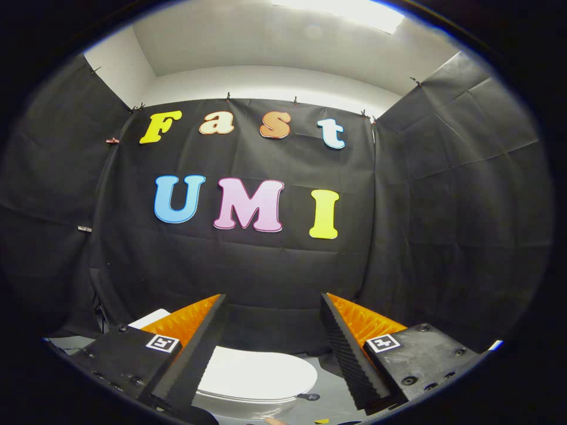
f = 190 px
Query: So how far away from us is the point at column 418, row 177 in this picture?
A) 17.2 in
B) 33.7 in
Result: B)
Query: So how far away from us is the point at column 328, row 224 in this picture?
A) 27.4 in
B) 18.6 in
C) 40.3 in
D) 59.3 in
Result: C)
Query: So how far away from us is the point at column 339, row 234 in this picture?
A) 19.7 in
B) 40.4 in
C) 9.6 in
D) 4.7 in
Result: B)
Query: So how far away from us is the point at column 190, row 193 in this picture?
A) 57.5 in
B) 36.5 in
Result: B)
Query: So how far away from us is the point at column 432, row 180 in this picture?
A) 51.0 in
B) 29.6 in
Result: B)
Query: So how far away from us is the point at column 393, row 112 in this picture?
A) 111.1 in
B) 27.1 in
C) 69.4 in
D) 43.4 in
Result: D)
